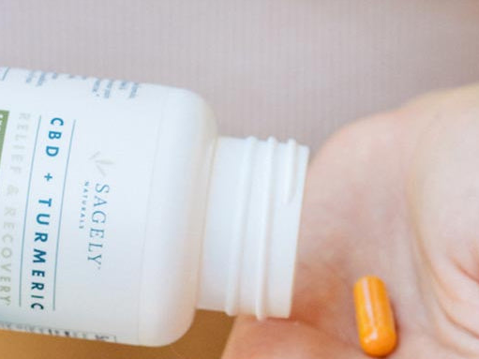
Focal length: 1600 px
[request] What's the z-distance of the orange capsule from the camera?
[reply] 35.2 cm
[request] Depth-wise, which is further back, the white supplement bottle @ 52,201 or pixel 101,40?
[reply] Pixel 101,40
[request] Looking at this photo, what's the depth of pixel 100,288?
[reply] 31.5 cm
